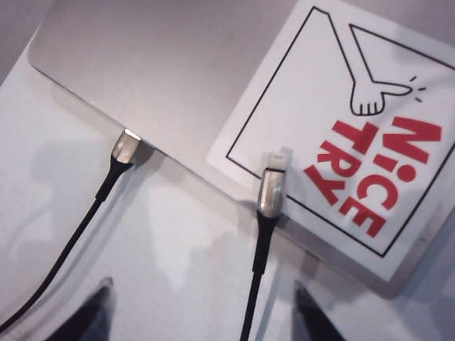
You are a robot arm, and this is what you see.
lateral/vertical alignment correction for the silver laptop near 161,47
The move is 0.028 meters left and 0.040 meters up.
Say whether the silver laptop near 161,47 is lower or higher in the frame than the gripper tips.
The silver laptop near 161,47 is higher in the frame.
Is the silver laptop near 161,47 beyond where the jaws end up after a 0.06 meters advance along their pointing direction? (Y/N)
Y.
